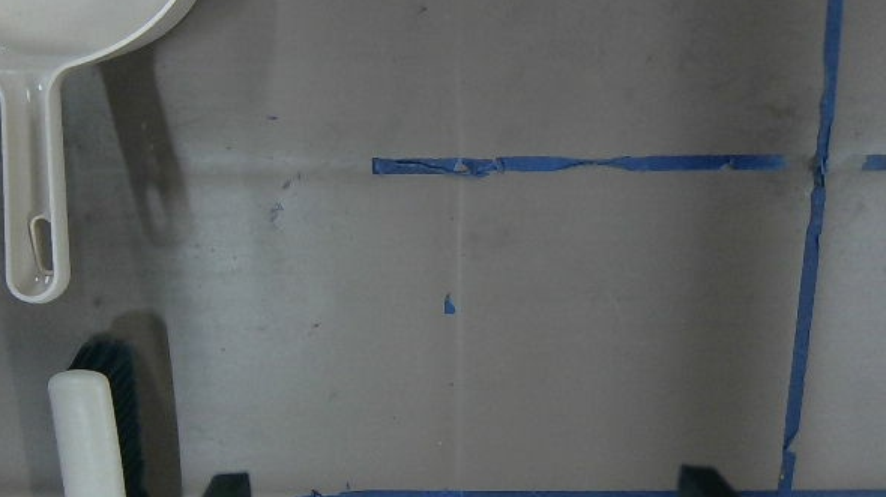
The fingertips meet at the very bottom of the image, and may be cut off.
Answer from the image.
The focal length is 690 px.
### How far do I need to slide sideways to line up with the handle at (33, 158)? Answer in centimetres.
21.8 cm left

### Estimate the distance from the camera to the handle at (33, 158). Answer in centimetres.
approx. 38.0 cm

